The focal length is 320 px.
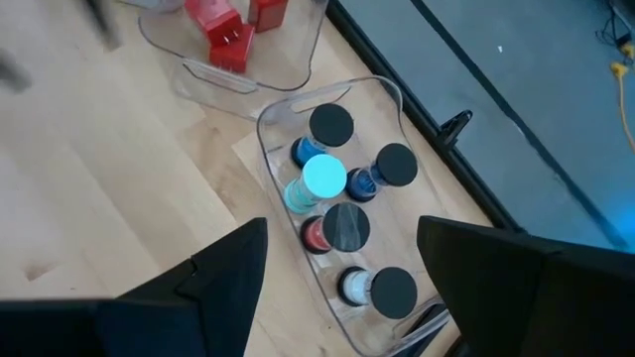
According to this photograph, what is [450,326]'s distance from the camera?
1.369 feet

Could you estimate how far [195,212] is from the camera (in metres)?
0.36

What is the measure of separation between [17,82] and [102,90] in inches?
3.18

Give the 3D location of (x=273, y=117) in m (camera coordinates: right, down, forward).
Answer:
(-0.054, -0.077, 0.412)

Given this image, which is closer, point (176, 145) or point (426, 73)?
point (176, 145)

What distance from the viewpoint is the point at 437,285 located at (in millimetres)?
98

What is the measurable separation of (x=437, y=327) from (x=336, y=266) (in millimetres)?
147

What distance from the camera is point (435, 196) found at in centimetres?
45.9

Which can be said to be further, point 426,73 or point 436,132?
point 426,73

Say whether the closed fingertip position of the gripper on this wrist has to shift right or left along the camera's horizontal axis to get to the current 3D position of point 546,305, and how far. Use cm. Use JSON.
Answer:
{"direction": "right", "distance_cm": 3.1}

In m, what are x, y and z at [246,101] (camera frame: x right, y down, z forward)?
(-0.089, -0.098, 0.418)

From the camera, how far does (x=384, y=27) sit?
5.393ft

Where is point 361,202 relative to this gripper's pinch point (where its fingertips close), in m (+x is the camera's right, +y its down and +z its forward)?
(0.049, 0.014, 0.315)

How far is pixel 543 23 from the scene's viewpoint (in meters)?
2.01

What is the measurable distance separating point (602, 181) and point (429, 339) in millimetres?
2027

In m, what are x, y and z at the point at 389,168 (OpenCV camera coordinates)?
(0.076, -0.010, 0.332)

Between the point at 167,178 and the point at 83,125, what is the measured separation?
0.350ft

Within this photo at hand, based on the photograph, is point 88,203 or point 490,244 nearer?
point 490,244

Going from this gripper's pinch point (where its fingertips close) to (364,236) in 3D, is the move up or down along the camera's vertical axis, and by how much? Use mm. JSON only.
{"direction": "down", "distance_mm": 36}

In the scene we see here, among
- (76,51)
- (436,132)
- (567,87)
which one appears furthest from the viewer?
(567,87)

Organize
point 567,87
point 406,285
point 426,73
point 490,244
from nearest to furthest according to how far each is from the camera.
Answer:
1. point 490,244
2. point 406,285
3. point 426,73
4. point 567,87

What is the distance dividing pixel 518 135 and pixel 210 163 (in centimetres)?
180.1

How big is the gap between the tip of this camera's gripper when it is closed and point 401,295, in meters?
0.22

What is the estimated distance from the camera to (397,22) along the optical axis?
1678mm

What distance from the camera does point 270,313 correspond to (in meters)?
0.36

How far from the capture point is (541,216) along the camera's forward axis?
1.61 meters

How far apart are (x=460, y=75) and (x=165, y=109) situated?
66.44 inches
